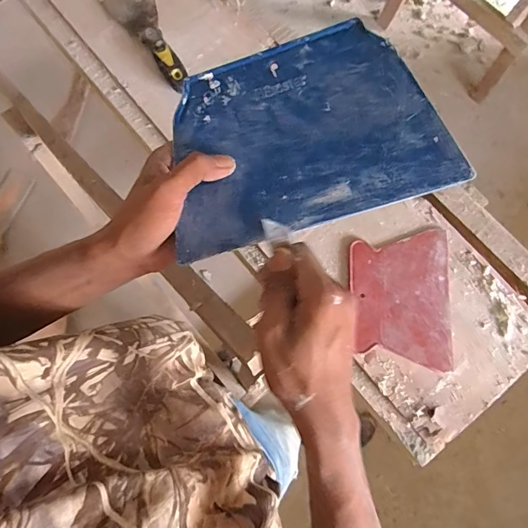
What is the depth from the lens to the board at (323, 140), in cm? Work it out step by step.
Edges: (176, 259), (475, 173)
True span across the line of sight ≈ 23.5 cm
Apparent span = sqrt((475 - 176)^2 + (259 - 173)^2) = 311 px
Focal length ≈ 420 px
Depth = focal length * true span / apparent span = 420 * 23.5 / 311 = 31.7 cm
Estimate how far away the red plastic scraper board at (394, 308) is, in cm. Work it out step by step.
Edges: (435, 227), (435, 370)
True span across the line of sight ≈ 17.3 cm
Apparent span = 370 - 227 = 143 px
Depth = focal length * true span / apparent span = 420 * 17.3 / 143 = 50.8 cm
